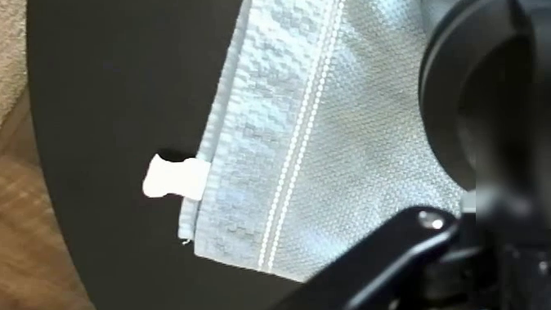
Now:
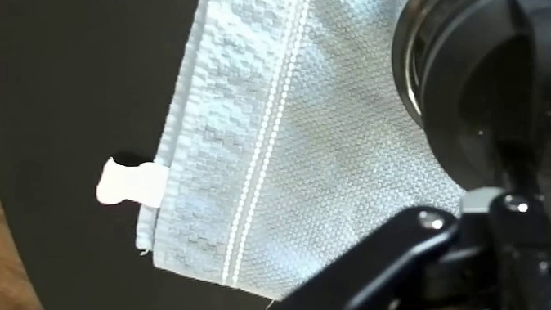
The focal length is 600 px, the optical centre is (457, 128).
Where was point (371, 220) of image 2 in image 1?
[397, 208]
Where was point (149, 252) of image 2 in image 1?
[190, 241]
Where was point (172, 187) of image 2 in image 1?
[213, 181]
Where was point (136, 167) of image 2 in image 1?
[180, 162]
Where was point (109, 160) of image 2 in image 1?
[155, 157]
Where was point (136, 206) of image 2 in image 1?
[178, 199]
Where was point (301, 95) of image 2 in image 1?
[334, 94]
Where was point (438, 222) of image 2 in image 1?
on the gripper
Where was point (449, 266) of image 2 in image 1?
on the gripper
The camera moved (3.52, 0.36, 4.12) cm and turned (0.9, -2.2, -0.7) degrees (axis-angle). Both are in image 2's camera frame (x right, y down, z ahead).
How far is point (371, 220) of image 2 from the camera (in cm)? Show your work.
In image 1: (397, 208)
Lens distortion: small
With the camera's turn undone = (397, 208) rotated by (-0.9, 2.2, 0.7) degrees = (419, 217)
Shift in x = 419 - 371 = 48 px
Pixels from centre = 419 - 457 = -38 px
Depth = (focal length * move right - pixels from centre * move ahead) / shift = (600 * 3.52 - (-38) * 4.12) / 48 = (2112 - (-156.56)) / 48 = 2268.56 / 48 = 47.3 cm
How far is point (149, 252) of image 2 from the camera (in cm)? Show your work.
In image 1: (190, 241)
Lens distortion: small
With the camera's turn undone = (190, 241) rotated by (-0.9, 2.2, 0.7) degrees = (215, 246)
Shift in x = 215 - 149 = 66 px
Pixels from centre = 215 - 457 = -242 px
Depth = (focal length * move right - pixels from centre * move ahead) / shift = (600 * 3.52 - (-242) * 4.12) / 66 = (2112 - (-997.04)) / 66 = 3109.04 / 66 = 47.1 cm
